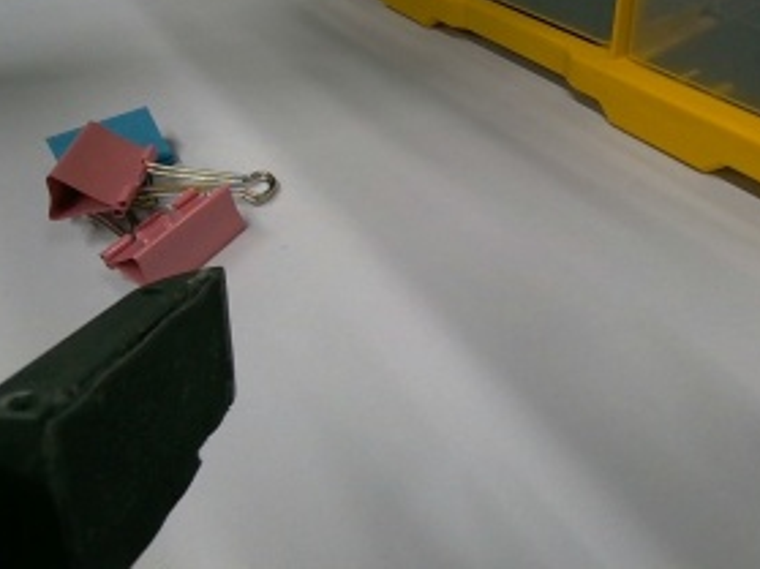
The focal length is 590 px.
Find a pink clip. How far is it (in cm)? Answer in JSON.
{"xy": [181, 235], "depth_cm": 20.4}
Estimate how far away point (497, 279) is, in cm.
19.8
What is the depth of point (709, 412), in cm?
15.7
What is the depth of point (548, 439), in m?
0.155
